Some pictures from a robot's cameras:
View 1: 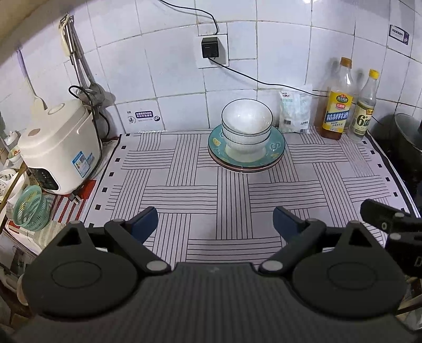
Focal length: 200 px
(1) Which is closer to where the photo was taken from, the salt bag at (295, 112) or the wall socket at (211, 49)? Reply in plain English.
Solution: The wall socket, I think.
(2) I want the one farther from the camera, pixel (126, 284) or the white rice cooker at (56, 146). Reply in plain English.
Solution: The white rice cooker at (56, 146) is further away.
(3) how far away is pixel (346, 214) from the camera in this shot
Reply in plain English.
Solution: 36.1 centimeters.
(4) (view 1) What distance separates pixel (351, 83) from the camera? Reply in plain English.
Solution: About 40.9 centimeters.
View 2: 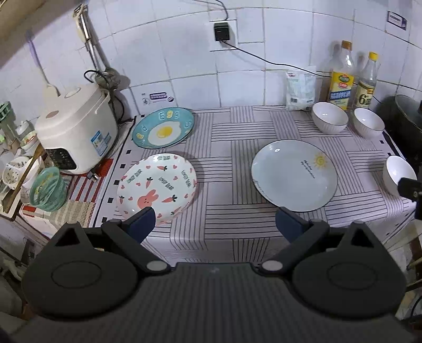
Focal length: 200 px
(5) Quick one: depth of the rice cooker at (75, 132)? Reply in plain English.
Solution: 41.4 centimeters from the camera.
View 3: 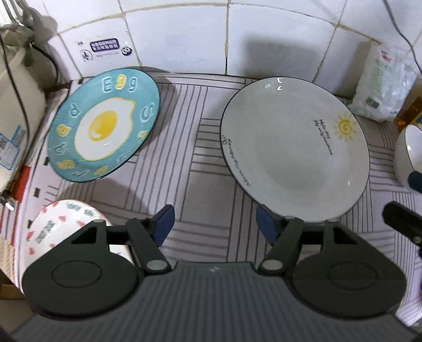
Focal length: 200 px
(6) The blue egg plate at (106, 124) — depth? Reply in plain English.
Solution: 25.6 centimeters, roughly.
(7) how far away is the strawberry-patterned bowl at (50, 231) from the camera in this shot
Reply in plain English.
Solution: It's roughly 18.9 centimeters from the lens.
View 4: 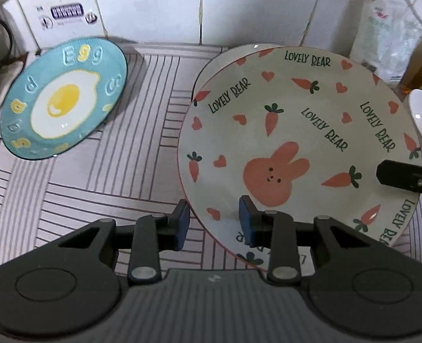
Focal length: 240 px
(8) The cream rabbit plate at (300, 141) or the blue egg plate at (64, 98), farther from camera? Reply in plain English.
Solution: Probably the blue egg plate.
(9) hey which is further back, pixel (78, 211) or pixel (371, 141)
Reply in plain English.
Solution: It would be pixel (78, 211).
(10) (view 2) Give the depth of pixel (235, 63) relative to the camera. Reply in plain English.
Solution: Somewhere near 52.7 centimeters.
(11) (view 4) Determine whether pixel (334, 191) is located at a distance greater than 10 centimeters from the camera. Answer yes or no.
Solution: Yes.
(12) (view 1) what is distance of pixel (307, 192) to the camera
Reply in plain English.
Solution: Approximately 41.6 centimeters.
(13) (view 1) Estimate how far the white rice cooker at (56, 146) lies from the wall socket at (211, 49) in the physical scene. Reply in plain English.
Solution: Somewhere around 43.4 centimeters.
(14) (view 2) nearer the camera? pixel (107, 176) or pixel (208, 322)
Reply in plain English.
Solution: Pixel (208, 322), by the look of it.
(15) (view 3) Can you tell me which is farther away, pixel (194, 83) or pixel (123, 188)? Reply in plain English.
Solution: The farther one is pixel (194, 83).
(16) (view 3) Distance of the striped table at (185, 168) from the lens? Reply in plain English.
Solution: Somewhere near 22.8 centimeters.
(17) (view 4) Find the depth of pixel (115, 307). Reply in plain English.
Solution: The camera is 4.8 centimeters from pixel (115, 307).
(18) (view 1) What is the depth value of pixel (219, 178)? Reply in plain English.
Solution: Close to 47.9 centimeters.
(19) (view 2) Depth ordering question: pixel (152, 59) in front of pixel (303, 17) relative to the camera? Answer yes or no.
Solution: No.
